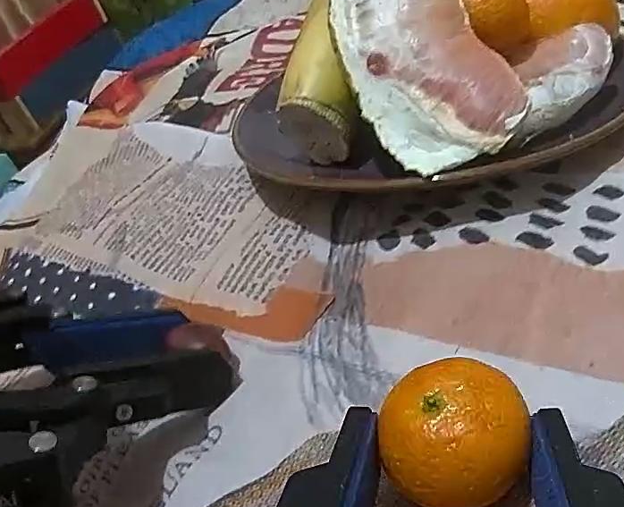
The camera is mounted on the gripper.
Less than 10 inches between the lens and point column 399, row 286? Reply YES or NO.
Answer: YES
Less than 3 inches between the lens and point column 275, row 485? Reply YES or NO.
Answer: NO
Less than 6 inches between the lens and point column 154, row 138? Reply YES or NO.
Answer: NO
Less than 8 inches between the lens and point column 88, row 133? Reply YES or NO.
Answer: NO
